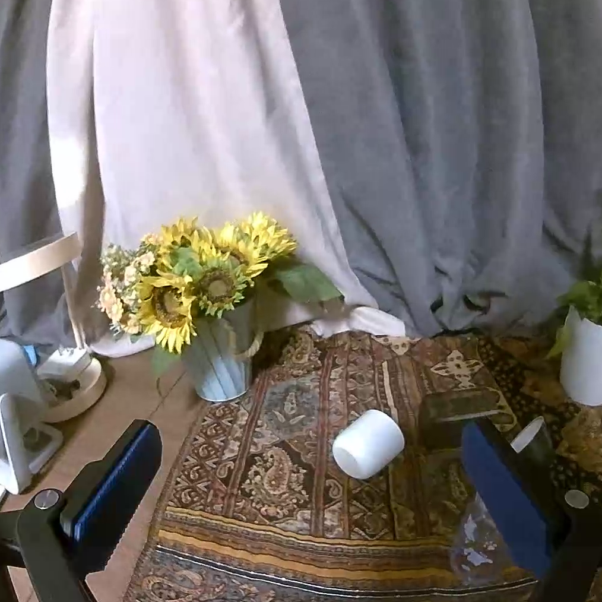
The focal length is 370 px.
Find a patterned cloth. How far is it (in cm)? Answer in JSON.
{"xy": [277, 564], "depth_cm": 30.8}
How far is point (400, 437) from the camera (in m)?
0.405
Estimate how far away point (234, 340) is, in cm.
49.4
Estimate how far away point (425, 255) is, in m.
0.536
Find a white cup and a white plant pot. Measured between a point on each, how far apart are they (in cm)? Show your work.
White cup: pixel (373, 439), depth ≈ 39.6 cm
White plant pot: pixel (597, 355), depth ≈ 41.2 cm
Gap across the image ≈ 35.9 cm
Depth gap = 41.2 − 39.6 = 1.6 cm
Distance = √(gap across the image² + depth gap²) = √(35.9² + 1.6²) = 35.9 cm
